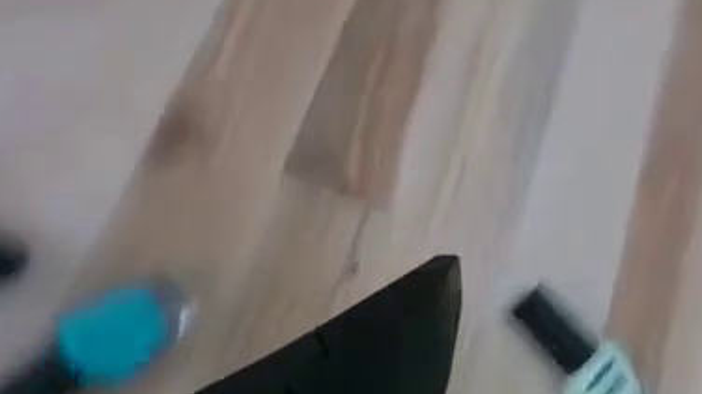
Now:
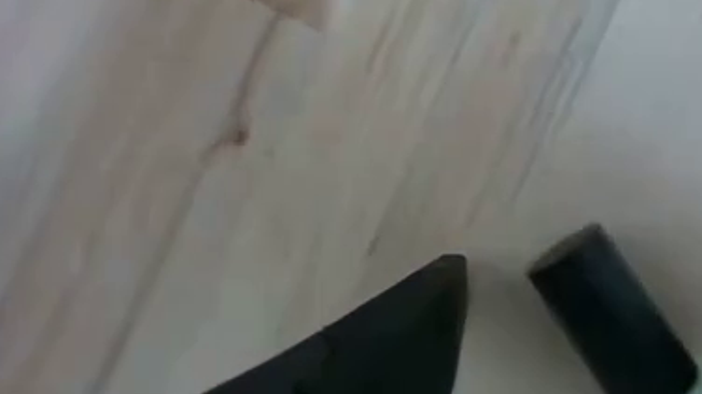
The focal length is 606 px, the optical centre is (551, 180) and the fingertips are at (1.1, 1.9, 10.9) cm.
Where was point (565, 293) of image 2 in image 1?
[531, 315]
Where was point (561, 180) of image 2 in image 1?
[518, 273]
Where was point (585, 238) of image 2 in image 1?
[535, 291]
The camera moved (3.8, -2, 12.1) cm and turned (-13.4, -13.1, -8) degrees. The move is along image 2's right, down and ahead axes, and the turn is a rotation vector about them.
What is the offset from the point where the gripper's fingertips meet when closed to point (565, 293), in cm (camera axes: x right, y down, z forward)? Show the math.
Match in image 1: (531, 315)
Lens distortion: small
With the camera's turn undone = (531, 315) rotated by (13.4, 13.1, 8) degrees = (661, 178)
Disparity in y = 178 − 293 = -115 px
Pixels from centre = 178 − 180 = -2 px
Depth = (focal length × move down − pixels from centre × move ahead) ÷ disparity = (606 × (-2) − (-2) × 12.1) ÷ (-115) = (-1212 − (-24.2)) ÷ (-115) = -1187.8 ÷ (-115) = 10.3 cm
Right of the camera = (x − centre x) × depth ÷ focal length = (565 − 551) × 10.3 ÷ 606 = 0.2 cm
Down from the camera = (y − centre y) × depth ÷ focal length = (293 − 180) × 10.3 ÷ 606 = 1.9 cm
Offset = (right, down, depth) − fingertips = (0.2, 1.9, 10.3) − (1.1, 1.9, 10.9) = (-0.9, 0.0, -0.6) cm
Between the fingers? yes
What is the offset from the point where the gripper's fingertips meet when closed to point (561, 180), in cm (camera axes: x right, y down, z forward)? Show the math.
Match in image 1: (518, 273)
Lens distortion: small
With the camera's turn undone = (518, 273) rotated by (13.4, 13.1, 8) degrees = (655, 135)
Disparity in x = 655 − 561 = 94 px
Pixels from centre = 655 − 551 = 104 px
Depth = (focal length × move right − pixels from centre × move ahead) ÷ disparity = (606 × 3.8 − 104 × 12.1) ÷ 94 = (2302.8 − 1258.4) ÷ 94 = 1044.4 ÷ 94 = 11.1 cm
Right of the camera = (x − centre x) × depth ÷ focal length = (561 − 551) × 11.1 ÷ 606 = 0.2 cm
Down from the camera = (y − centre y) × depth ÷ focal length = (180 − 180) × 11.1 ÷ 606 = 0.0 cm
Offset = (right, down, depth) − fingertips = (0.2, 0.0, 11.1) − (1.1, 1.9, 10.9) = (-0.9, -1.9, 0.2) cm
Between the fingers? maybe
